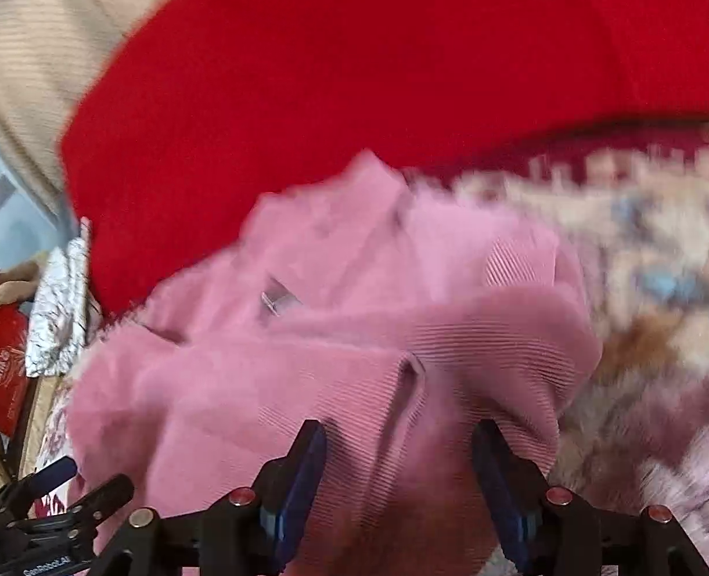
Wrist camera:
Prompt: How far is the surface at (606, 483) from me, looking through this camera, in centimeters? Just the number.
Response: 10.1

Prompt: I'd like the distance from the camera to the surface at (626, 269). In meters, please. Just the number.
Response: 0.161

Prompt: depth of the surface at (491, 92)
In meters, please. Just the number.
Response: 0.280

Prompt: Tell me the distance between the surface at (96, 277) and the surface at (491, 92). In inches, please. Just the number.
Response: 32.1

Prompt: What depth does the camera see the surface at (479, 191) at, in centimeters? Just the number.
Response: 26.5

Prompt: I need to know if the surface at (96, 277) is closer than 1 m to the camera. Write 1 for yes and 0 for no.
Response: 1

